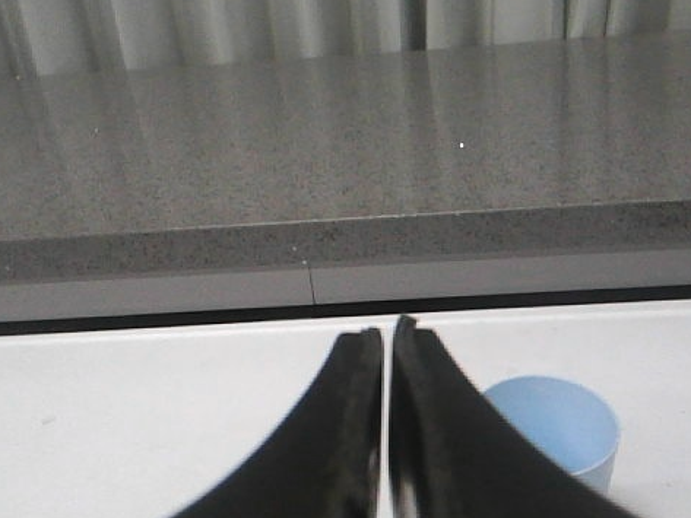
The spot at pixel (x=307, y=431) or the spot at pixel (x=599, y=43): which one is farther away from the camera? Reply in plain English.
In this photo, of the spot at pixel (x=307, y=431) and the spot at pixel (x=599, y=43), the more distant one is the spot at pixel (x=599, y=43).

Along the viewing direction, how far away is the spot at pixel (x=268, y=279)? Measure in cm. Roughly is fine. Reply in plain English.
The distance between the lens and the spot at pixel (x=268, y=279) is 62 centimeters.

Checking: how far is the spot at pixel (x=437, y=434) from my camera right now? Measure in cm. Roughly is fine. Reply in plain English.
Relative to the camera, the spot at pixel (x=437, y=434) sits at a depth of 9 centimeters.

